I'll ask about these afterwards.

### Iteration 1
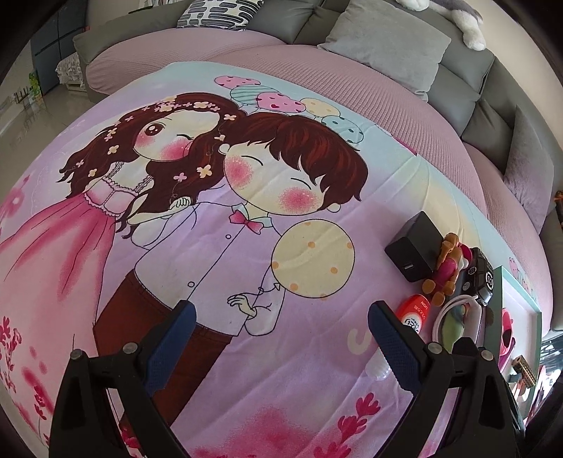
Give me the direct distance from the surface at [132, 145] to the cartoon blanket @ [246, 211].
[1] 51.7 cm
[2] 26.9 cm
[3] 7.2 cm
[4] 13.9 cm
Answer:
[4] 13.9 cm
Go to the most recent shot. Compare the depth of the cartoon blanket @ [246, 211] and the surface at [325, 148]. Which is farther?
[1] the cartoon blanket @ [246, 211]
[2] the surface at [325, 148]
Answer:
[2] the surface at [325, 148]

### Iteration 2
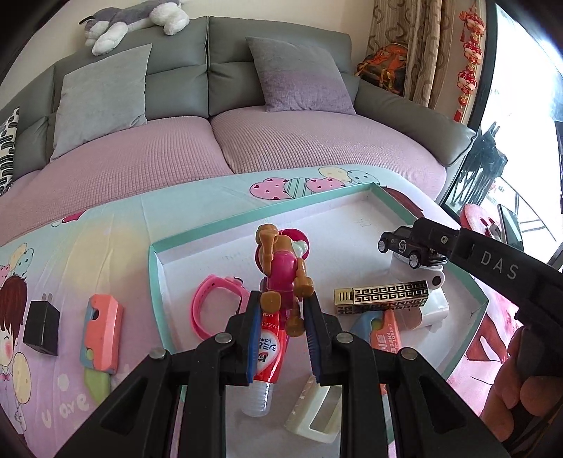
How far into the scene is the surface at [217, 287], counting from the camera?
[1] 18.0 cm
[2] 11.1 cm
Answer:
[1] 18.0 cm
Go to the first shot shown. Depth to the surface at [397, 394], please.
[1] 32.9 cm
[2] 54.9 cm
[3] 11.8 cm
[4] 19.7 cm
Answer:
[3] 11.8 cm

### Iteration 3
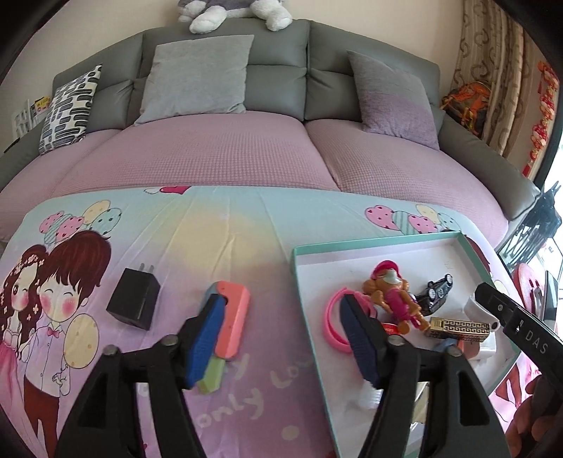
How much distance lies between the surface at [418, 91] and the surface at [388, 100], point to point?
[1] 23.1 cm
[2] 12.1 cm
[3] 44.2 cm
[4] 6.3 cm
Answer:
[1] 23.1 cm
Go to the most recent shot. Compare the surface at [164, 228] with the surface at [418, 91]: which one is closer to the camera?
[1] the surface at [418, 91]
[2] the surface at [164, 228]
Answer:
[2] the surface at [164, 228]
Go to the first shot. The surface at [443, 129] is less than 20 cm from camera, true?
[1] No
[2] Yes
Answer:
[1] No
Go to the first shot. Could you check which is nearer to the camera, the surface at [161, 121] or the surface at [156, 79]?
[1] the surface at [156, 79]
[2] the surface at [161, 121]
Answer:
[2] the surface at [161, 121]
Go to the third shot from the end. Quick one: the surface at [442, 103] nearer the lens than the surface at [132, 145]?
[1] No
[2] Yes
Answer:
[1] No
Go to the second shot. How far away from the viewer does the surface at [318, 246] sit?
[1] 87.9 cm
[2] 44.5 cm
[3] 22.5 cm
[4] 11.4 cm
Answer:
[3] 22.5 cm
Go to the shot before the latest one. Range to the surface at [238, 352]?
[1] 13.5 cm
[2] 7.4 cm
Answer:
[2] 7.4 cm
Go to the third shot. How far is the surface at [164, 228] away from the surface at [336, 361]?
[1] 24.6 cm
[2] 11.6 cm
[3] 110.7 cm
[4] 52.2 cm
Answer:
[1] 24.6 cm
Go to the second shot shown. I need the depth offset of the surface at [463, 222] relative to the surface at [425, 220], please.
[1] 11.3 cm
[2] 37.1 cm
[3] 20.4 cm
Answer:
[3] 20.4 cm
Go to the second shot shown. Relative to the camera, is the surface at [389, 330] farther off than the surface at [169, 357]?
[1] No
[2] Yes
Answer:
[2] Yes
